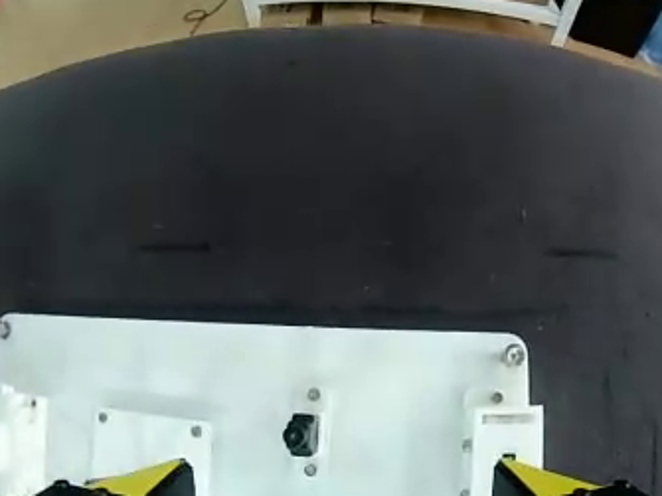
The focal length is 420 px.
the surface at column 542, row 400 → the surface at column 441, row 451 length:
5.5 centimetres
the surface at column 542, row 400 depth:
16.4 centimetres
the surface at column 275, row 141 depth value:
23.3 centimetres
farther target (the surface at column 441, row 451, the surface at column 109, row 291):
the surface at column 109, row 291
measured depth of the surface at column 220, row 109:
24.9 centimetres
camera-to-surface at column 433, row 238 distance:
20.1 centimetres
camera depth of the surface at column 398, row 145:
22.6 centimetres
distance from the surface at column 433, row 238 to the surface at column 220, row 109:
15.3 centimetres
